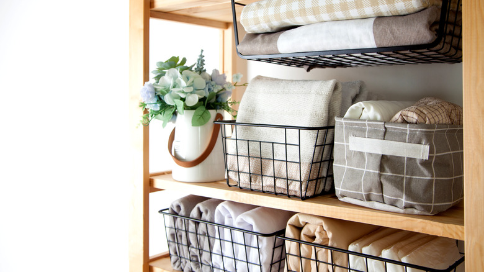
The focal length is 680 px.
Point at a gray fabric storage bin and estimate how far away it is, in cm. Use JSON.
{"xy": [399, 166], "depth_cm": 134.4}
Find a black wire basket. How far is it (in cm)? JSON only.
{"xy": [278, 158], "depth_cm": 155.2}
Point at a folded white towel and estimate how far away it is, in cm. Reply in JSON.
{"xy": [376, 110], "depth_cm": 139.9}
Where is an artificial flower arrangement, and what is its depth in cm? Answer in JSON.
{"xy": [187, 92], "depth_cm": 167.5}
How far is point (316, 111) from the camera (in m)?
1.503
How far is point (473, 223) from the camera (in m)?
1.247
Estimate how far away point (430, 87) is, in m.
1.646
